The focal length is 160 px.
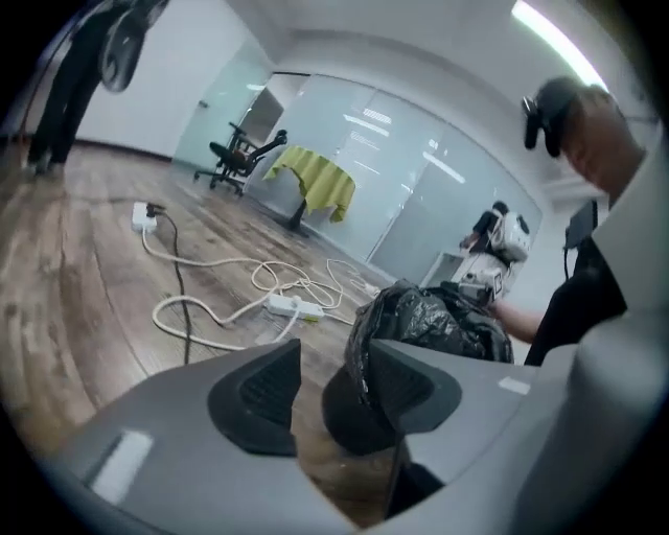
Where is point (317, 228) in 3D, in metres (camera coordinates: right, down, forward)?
(-0.218, -0.514, 2.164)

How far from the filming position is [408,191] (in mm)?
1845

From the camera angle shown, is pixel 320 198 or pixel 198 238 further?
pixel 320 198

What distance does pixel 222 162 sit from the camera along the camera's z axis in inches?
60.53

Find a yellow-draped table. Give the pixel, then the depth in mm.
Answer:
(315, 182), 1226 mm

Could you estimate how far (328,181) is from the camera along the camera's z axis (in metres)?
1.253

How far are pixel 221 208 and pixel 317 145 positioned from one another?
171.5 centimetres

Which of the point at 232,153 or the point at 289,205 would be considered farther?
the point at 289,205

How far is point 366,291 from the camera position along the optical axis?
1085mm

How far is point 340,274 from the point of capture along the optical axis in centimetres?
112.2

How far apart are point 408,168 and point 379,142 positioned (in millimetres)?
530

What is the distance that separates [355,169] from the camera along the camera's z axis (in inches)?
75.73

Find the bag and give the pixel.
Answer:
(439, 320)

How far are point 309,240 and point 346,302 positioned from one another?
1.003m

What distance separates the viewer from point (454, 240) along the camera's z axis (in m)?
1.811

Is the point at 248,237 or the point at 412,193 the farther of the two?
the point at 412,193

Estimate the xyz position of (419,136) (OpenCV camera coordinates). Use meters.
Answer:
(1.196, -1.775, 1.646)

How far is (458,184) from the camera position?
1667mm

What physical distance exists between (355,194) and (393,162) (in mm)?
685
